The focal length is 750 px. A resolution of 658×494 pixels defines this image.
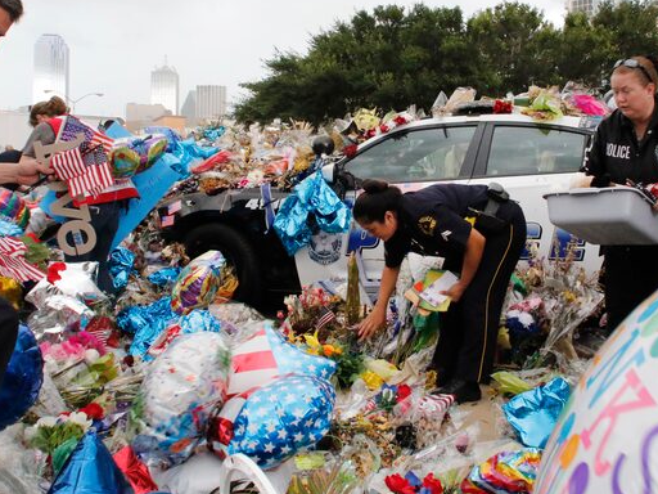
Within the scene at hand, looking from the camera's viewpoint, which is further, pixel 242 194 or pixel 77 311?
pixel 242 194

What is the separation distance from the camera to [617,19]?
20.4 metres

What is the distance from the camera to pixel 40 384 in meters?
2.81

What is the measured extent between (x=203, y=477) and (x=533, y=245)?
2.81 m

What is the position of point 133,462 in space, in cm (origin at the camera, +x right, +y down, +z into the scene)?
(-68, 74, 266)

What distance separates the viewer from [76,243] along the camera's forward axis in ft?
14.4

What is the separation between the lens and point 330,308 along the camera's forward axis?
187 inches

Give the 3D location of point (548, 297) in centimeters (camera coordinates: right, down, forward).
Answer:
(128, 30, 435)

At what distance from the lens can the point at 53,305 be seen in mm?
3999

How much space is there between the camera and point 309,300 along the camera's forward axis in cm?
471

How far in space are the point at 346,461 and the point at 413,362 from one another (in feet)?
4.57

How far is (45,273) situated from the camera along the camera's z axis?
4.25 metres

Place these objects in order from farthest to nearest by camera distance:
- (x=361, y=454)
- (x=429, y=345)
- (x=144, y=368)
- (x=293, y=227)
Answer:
1. (x=293, y=227)
2. (x=429, y=345)
3. (x=144, y=368)
4. (x=361, y=454)

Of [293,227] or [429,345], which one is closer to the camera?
[429,345]

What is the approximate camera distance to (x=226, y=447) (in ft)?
8.82

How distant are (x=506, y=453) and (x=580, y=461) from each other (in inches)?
81.8

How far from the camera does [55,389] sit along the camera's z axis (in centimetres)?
335

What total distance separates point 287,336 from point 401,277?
33.8 inches

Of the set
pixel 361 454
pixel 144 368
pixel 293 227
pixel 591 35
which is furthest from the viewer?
pixel 591 35

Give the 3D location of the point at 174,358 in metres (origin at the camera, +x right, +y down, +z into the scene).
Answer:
(-0.57, 0.41, 2.81)

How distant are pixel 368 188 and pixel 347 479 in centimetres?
163

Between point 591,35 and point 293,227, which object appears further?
point 591,35

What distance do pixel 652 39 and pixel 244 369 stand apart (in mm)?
19937
